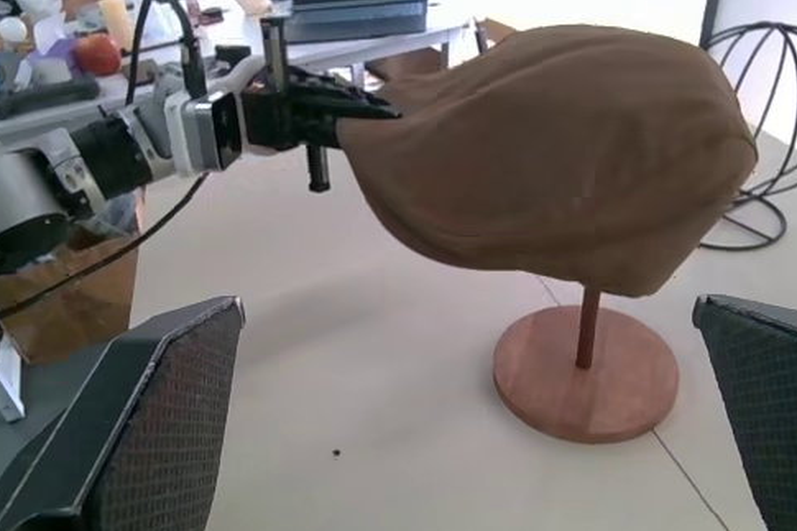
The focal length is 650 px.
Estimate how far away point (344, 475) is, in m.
0.467
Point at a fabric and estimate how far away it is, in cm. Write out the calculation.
Location: (579, 153)
Edge pixels: (393, 121), (741, 183)
Size in the image = √((741 − 393)² + (183 − 121)²) = 353 px
Actual size ≈ 20.1 cm
Distance from the camera = focal length × actual size / size in the image = 650 × 20.1 / 353 = 37.0 cm
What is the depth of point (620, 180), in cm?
35.6
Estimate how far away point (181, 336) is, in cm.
8.0
